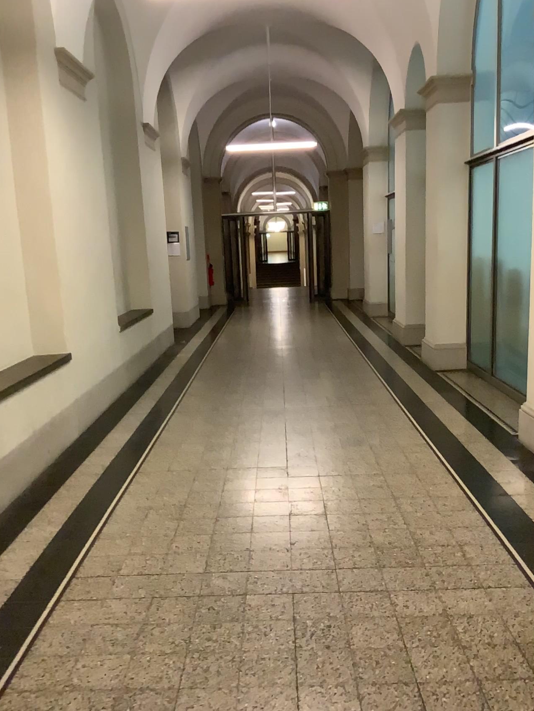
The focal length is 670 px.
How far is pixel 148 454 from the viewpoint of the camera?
4751mm

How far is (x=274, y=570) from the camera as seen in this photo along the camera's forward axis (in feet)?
9.96

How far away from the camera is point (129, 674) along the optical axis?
234cm

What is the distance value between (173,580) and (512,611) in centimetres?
143

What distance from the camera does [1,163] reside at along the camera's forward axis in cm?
449

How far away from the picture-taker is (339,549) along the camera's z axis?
3.23 metres

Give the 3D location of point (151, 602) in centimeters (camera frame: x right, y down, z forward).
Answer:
(-49, 105, 280)

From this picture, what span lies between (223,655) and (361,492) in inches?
66.5

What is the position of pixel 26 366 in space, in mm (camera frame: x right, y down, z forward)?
(-1668, 82, 4588)

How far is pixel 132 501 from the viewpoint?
3899mm

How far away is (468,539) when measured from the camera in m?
3.25

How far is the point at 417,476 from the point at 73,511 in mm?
2085

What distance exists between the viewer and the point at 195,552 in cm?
325

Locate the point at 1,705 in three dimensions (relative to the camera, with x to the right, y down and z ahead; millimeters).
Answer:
(-896, 1181, 2220)

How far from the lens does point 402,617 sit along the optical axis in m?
2.61
